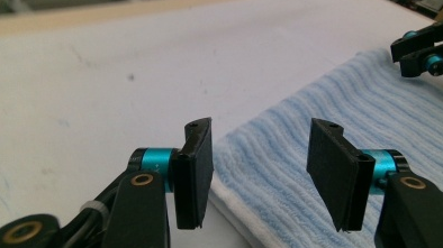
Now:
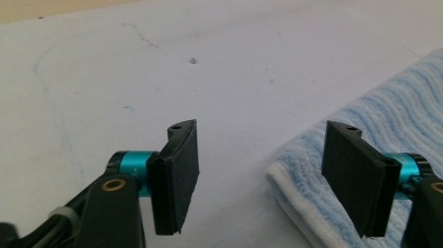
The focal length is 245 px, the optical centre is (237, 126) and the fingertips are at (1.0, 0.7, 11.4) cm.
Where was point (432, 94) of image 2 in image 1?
[342, 95]
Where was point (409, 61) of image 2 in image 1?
[327, 69]
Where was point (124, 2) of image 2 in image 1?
[63, 27]
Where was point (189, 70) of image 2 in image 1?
[126, 85]
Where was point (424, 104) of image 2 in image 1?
[335, 103]
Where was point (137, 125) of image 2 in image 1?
[72, 137]
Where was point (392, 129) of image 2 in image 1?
[308, 124]
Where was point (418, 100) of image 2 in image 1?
[330, 100]
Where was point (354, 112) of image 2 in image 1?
[274, 112]
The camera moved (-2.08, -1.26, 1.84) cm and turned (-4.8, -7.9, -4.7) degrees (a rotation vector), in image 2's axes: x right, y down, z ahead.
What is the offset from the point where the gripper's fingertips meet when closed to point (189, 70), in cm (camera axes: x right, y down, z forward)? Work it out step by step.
Match in image 1: (126, 85)
Lens distortion: small
Without the rotation = (126, 85) rotated by (4.8, 7.9, 4.7) degrees = (167, 59)
Disparity in x = 167 - 189 = -22 px
Pixels from centre = 167 - 237 = -70 px
Depth = (focal length × move right - pixels from centre × move ahead) / disparity = (245 × (-2.08) - (-70) × 1.84) / (-22) = (-509.6 - (-128.8)) / (-22) = -380.8 / (-22) = 17.3 cm
Right of the camera = (x - centre x) × depth / focal length = (189 - 237) × 17.3 / 245 = -3.4 cm
Down from the camera = (y - centre y) × depth / focal length = (70 - 126) × 17.3 / 245 = -4.0 cm
Offset = (right, down, depth) - fingertips = (-3.4, -4.0, 17.3) - (1.0, 0.7, 11.4) = (-4.4, -4.7, 5.9) cm
Is that point where the fingertips would close? no
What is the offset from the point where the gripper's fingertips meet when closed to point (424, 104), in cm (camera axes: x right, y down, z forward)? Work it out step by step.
Match in image 1: (335, 103)
Lens distortion: small
Without the rotation = (335, 103) rotated by (4.8, 7.9, 4.7) degrees = (381, 90)
Disparity in x = 381 - 424 = -43 px
Pixels from centre = 381 - 237 = 144 px
Depth = (focal length × move right - pixels from centre × move ahead) / disparity = (245 × (-2.08) - 144 × 1.84) / (-43) = (-509.6 - 264.96) / (-43) = -774.56 / (-43) = 18.0 cm
Right of the camera ≈ 13.9 cm
Down from the camera ≈ -1.6 cm
Offset = (right, down, depth) - fingertips = (13.9, -1.6, 18.0) - (1.0, 0.7, 11.4) = (12.9, -2.3, 6.6) cm
Is that point where the fingertips would close? no
